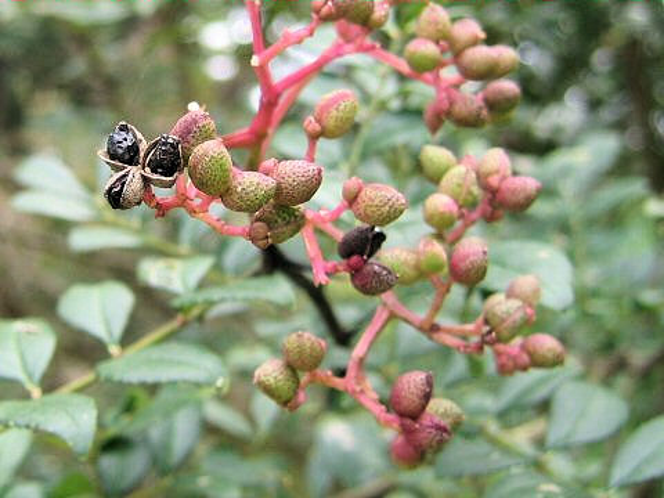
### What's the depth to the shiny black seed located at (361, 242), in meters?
0.117 m

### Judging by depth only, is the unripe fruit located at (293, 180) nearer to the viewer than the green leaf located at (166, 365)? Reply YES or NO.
YES

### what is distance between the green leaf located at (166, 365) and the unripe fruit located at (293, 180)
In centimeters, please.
3.4 cm

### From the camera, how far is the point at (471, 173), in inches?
5.1 in

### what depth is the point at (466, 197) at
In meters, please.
0.130 m

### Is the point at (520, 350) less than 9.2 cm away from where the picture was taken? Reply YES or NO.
NO

